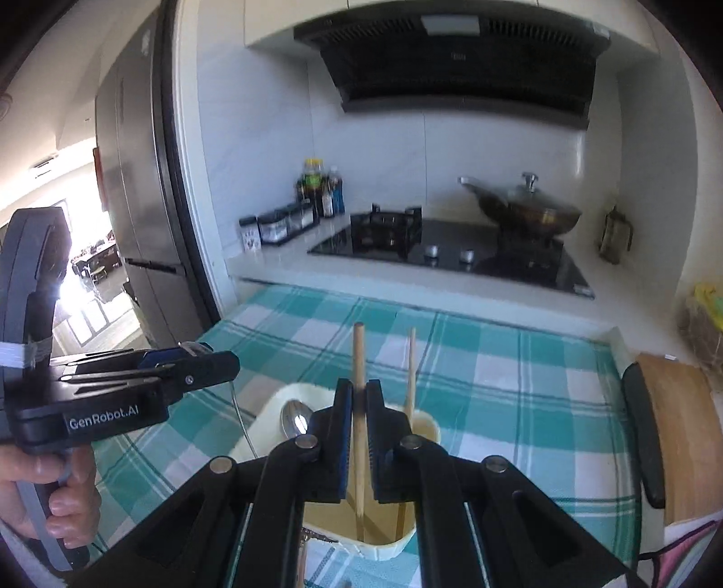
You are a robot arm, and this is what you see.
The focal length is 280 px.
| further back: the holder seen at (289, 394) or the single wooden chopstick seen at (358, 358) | The holder |
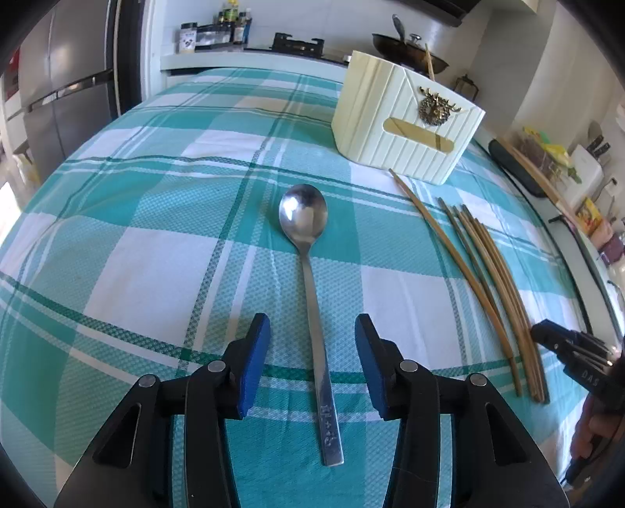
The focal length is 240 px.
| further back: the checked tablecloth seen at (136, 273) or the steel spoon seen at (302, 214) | The steel spoon |
